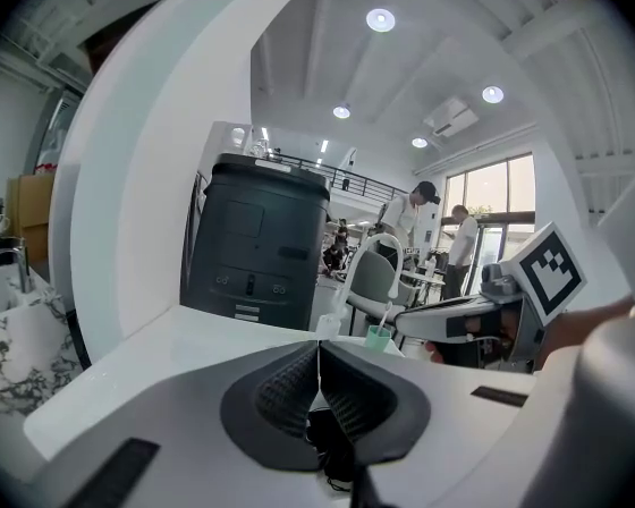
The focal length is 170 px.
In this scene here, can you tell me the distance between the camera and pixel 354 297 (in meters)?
1.144

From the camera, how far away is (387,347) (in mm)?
471

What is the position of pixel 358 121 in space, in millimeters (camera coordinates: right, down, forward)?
(1324, -4233, 4622)

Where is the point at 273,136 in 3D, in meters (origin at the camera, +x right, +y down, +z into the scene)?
(-1.492, -4.050, 5.140)

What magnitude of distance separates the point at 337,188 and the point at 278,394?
619.4 centimetres

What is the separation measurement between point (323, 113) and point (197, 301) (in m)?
6.063

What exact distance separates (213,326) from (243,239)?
328mm

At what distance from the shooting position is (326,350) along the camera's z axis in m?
0.093

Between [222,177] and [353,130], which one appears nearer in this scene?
[222,177]

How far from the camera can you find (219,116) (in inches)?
61.42

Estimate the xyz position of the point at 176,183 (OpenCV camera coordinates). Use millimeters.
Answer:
(-341, -173, 328)

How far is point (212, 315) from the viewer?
0.421 m

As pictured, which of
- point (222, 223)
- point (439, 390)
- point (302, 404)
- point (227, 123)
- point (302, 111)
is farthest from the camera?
point (302, 111)

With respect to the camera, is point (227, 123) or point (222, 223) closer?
point (222, 223)

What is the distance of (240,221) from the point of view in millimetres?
605

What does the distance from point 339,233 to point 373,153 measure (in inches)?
129.16

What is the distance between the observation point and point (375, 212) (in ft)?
19.463

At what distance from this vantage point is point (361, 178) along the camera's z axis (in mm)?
5795

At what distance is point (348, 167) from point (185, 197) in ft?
20.589

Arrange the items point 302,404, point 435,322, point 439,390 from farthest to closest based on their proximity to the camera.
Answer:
point 435,322
point 302,404
point 439,390

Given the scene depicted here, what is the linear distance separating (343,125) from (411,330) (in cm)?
633.6

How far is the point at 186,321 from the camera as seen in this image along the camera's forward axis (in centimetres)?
37.2

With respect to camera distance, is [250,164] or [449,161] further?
[449,161]
